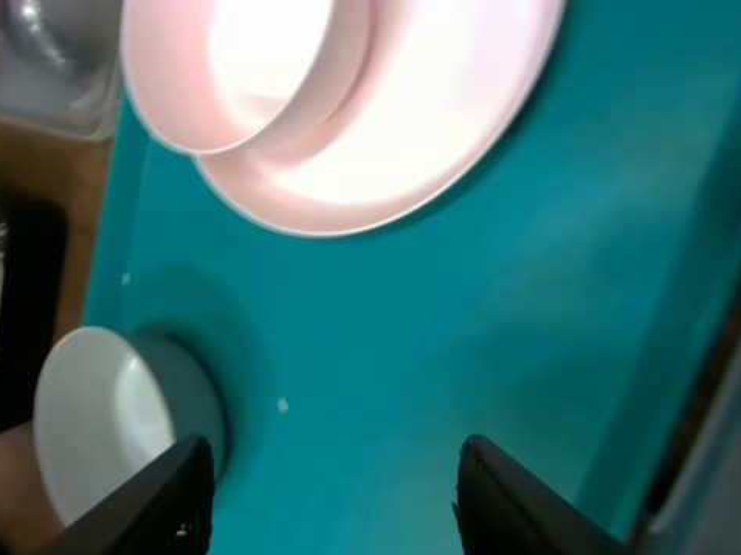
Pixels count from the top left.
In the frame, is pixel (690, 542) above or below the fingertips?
Below.
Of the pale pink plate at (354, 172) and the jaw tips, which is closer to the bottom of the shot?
The jaw tips.
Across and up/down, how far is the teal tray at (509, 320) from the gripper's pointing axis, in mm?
67 right, then 24 down
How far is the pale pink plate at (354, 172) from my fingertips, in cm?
14.7
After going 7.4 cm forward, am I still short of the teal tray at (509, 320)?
Yep.
